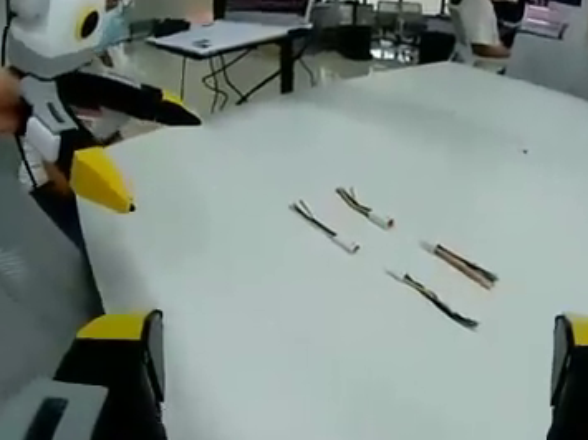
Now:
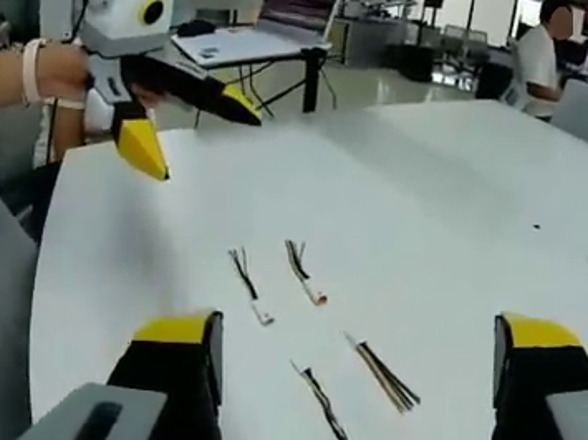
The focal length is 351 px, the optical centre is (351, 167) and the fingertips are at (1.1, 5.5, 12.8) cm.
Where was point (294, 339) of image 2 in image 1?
[380, 257]
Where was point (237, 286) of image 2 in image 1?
[313, 230]
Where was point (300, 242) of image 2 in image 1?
[348, 187]
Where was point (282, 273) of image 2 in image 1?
[345, 212]
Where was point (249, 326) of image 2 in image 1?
[337, 257]
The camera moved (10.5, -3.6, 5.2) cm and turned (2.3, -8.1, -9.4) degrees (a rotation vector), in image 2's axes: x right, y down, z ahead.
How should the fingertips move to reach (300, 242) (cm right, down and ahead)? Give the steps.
Match in image 1: (348, 187)
Lens distortion: small
Without the rotation = (348, 187) rotated by (-2.3, 8.1, 9.4) degrees = (393, 205)
Shift in x = 393 − 300 = 93 px
Pixels from centre = 393 − 351 = 42 px
Depth = (focal length × move right − pixels from centre × move ahead) / shift = (351 × 10.5 − 42 × 5.2) / 93 = (3685.5 − 218.4) / 93 = 3467.1 / 93 = 37.3 cm
Right of the camera ≈ -5.5 cm
Down from the camera ≈ 8.2 cm
Offset = (right, down, depth) − fingertips = (-5.5, 8.2, 37.3) − (1.1, 5.5, 12.8) = (-6.6, 2.7, 24.5) cm
Between the fingers? no
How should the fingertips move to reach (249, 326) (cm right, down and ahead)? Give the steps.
Match in image 1: (337, 257)
Lens distortion: too large to triangulate
Depth ≈ 26.3 cm
Right of the camera ≈ -8.5 cm
Down from the camera ≈ 13.4 cm
Offset = (right, down, depth) − fingertips = (-8.5, 13.4, 26.3) − (1.1, 5.5, 12.8) = (-9.6, 7.9, 13.5) cm
Between the fingers? no
